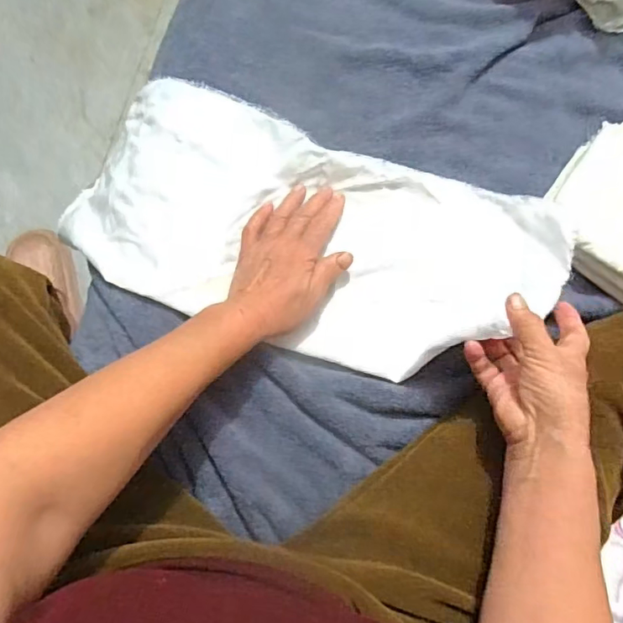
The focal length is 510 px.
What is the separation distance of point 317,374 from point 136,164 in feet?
0.904

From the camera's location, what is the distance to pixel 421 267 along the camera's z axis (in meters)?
0.506

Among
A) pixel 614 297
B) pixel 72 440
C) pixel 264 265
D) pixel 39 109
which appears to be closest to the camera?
pixel 72 440

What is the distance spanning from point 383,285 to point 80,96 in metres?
0.798

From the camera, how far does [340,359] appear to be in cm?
48.2

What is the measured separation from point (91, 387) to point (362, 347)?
0.248 m

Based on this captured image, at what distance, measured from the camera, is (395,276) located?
0.505 metres

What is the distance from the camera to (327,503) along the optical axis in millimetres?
481

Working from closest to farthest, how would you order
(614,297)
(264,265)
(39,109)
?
(264,265)
(614,297)
(39,109)

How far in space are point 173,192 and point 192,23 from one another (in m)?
0.190

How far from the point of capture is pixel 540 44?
0.548m

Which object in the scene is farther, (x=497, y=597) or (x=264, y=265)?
(x=264, y=265)

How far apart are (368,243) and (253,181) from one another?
130 millimetres

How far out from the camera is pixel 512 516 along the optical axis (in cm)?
35.7

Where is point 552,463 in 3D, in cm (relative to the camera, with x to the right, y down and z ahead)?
(16.7, 10.6, 35.2)

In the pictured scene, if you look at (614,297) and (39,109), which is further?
(39,109)

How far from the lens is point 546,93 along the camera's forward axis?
546 millimetres

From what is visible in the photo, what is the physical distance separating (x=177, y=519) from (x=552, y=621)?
0.292m

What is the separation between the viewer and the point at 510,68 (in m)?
0.541

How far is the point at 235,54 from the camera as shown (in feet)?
1.694

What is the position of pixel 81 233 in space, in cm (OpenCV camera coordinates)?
(-23.4, -7.9, 51.6)

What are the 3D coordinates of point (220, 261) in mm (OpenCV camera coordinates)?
(-88, -48, 490)

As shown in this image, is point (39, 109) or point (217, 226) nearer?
point (217, 226)
